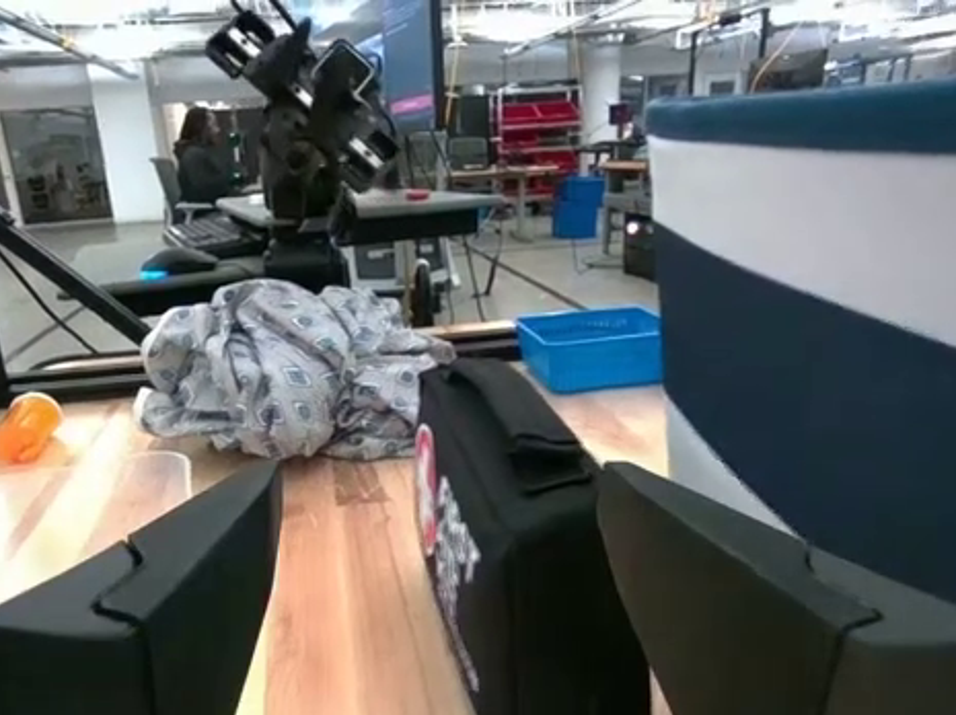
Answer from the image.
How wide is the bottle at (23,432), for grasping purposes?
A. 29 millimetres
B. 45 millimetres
B. 45 millimetres
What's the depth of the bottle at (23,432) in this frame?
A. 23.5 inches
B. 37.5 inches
A. 23.5 inches
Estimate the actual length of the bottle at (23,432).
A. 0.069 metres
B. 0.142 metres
A. 0.069 metres
